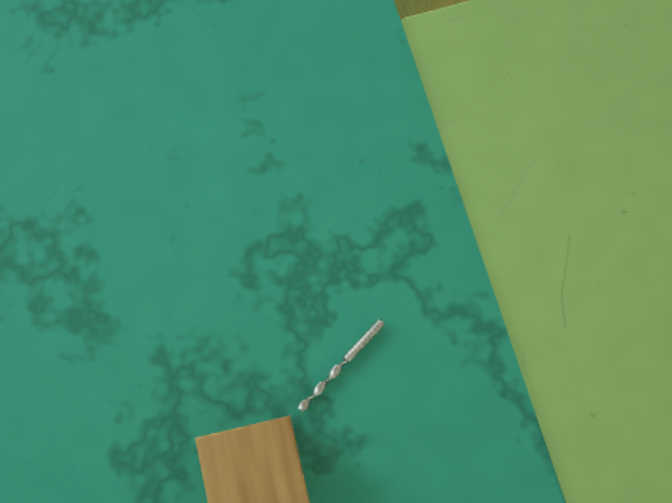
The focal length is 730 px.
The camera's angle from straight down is 16 deg.
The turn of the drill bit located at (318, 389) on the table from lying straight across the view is 48 deg.
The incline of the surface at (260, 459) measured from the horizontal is 0 deg.
